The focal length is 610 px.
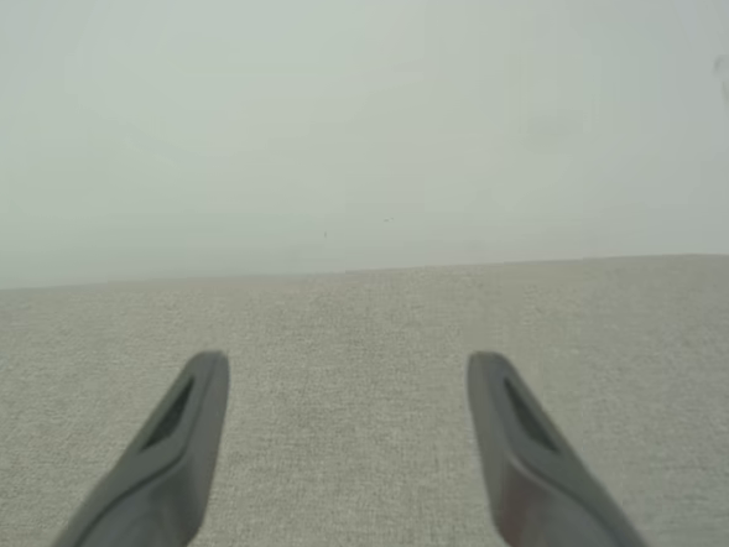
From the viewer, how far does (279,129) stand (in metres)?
0.619

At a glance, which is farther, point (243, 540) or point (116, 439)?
point (116, 439)

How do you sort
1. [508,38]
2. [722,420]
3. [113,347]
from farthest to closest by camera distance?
[508,38] > [113,347] > [722,420]

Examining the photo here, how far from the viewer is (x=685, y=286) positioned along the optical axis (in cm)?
43.9

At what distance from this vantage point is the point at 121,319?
0.453 meters

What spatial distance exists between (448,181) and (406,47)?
0.134m

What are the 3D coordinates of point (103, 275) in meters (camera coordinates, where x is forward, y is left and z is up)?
(0.704, 0.309, -0.001)

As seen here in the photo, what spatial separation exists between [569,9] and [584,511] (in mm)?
574

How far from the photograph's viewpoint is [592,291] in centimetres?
43.9

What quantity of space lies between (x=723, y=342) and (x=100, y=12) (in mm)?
587

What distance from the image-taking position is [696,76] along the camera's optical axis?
0.574m

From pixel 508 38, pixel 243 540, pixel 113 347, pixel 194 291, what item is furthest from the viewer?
pixel 508 38

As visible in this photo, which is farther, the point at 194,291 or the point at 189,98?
the point at 189,98

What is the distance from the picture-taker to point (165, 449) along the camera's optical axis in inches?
3.14

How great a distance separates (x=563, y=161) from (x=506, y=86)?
0.311 feet

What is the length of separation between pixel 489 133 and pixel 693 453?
0.392 meters

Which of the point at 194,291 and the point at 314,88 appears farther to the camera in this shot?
the point at 314,88

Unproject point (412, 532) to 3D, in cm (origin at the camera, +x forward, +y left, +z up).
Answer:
(25.7, -2.1, -11.4)

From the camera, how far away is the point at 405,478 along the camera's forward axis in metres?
0.284

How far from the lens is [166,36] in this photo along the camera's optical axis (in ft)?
1.928

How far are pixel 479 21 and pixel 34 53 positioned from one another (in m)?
0.429

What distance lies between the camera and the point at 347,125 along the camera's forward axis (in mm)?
615

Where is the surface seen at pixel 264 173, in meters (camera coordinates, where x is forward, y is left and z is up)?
(0.640, 0.106, 0.104)
